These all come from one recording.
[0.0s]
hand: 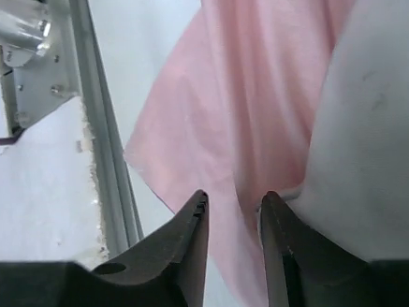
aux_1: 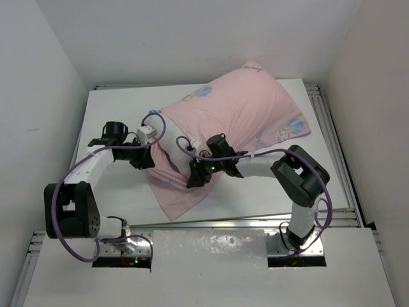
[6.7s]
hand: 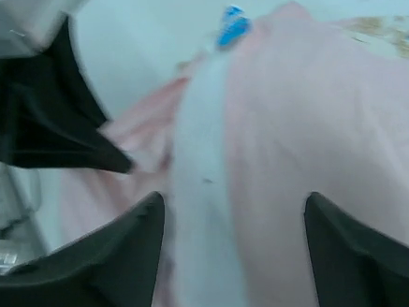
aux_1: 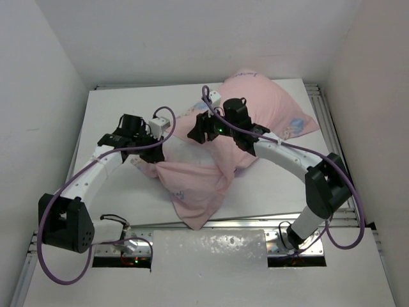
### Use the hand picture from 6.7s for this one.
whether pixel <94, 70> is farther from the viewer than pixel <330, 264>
Yes.

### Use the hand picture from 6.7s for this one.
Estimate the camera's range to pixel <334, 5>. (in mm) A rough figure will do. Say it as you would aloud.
Three hundred eighty-nine millimetres.

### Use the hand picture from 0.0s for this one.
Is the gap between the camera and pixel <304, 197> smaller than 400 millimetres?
Yes.

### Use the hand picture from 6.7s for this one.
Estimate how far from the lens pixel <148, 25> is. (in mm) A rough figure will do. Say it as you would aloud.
Five hundred three millimetres.

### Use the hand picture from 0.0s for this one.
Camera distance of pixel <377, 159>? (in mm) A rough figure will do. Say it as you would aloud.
One hundred forty millimetres.

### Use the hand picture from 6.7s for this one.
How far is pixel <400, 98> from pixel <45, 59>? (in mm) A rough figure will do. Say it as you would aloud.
Two hundred ninety-six millimetres.

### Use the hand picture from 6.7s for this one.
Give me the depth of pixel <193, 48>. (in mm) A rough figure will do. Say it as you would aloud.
Four hundred fifty-seven millimetres.

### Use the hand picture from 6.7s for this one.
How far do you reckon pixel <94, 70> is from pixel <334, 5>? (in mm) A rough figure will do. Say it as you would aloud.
Three hundred twenty-four millimetres.

